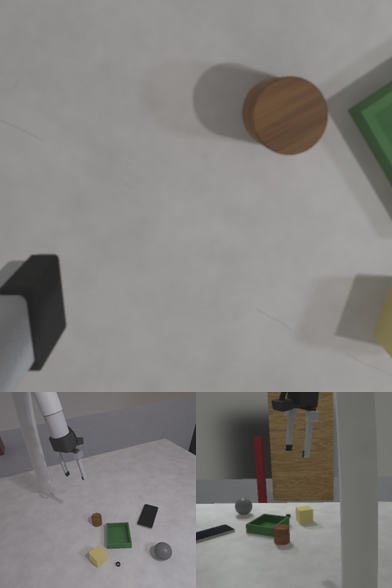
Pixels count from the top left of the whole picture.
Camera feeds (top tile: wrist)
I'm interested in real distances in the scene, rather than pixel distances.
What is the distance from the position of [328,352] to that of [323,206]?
116 millimetres

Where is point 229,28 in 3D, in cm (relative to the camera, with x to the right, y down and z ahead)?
(2.3, -11.2, 37.1)

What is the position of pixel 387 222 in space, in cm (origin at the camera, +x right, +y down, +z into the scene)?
(14.3, 2.0, 40.1)

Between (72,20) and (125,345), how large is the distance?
0.229m

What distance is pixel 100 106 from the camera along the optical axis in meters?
0.377

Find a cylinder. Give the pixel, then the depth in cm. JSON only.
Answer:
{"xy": [285, 114], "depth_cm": 33.5}

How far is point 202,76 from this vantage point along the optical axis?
0.376m

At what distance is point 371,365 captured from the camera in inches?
16.67

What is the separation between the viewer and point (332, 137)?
0.388 meters

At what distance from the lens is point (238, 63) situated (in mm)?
375

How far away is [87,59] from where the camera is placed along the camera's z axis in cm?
37.1

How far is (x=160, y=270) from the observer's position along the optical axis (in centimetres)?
40.1

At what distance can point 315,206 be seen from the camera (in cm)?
39.7
